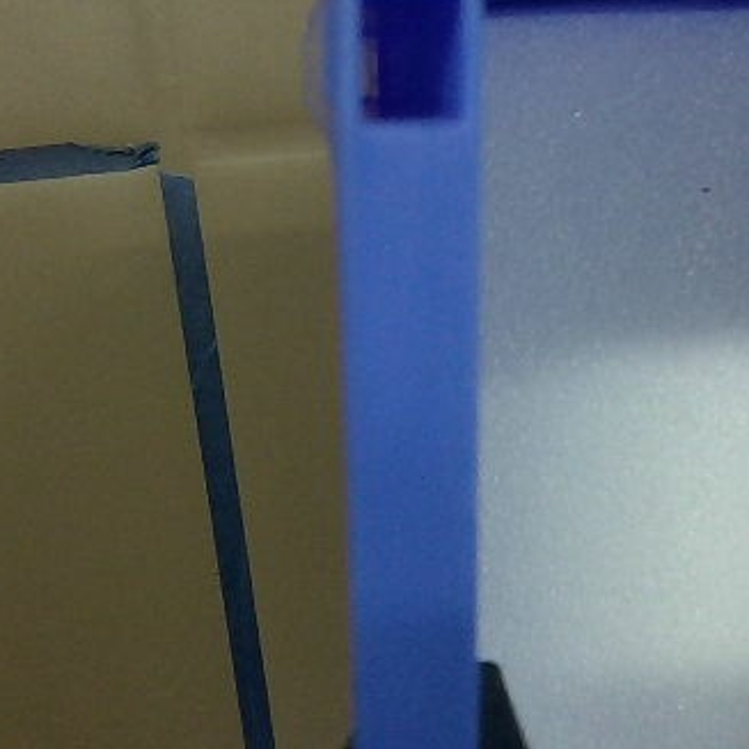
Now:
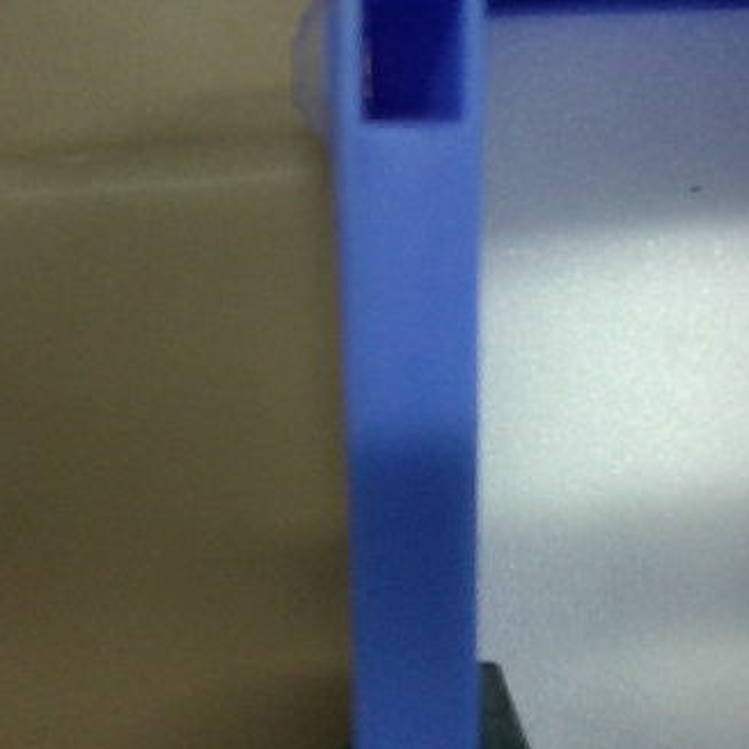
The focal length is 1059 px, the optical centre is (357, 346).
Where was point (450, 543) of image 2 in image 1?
moved
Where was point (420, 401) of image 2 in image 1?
moved
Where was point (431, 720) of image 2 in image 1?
moved
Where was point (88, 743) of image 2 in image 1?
out of view
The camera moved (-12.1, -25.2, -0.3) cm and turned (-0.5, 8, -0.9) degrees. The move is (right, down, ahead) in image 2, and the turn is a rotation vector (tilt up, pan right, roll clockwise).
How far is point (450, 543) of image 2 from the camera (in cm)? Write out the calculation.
Same point in image 1: it moved, so can't triangulate
Estimated depth ≈ 9.9 cm
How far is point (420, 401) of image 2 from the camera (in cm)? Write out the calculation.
Same point in image 1: it moved, so can't triangulate
Estimated depth ≈ 9.6 cm
